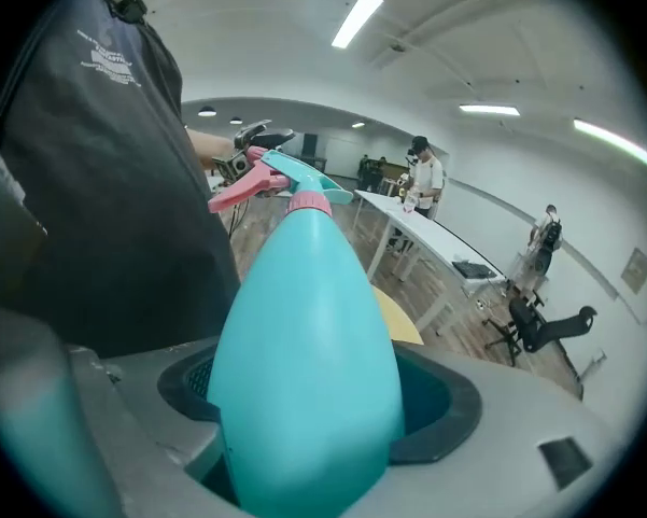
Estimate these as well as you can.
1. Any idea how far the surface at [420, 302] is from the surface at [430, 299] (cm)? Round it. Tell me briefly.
Approximately 19 centimetres.
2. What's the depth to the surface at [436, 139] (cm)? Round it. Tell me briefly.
Somewhere near 358 centimetres.
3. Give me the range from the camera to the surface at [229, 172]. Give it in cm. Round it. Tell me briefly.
Around 28 centimetres.
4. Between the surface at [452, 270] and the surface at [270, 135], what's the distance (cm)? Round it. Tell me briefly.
roughly 107 centimetres
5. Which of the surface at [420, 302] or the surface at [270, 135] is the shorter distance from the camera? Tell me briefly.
Going with the surface at [270, 135].
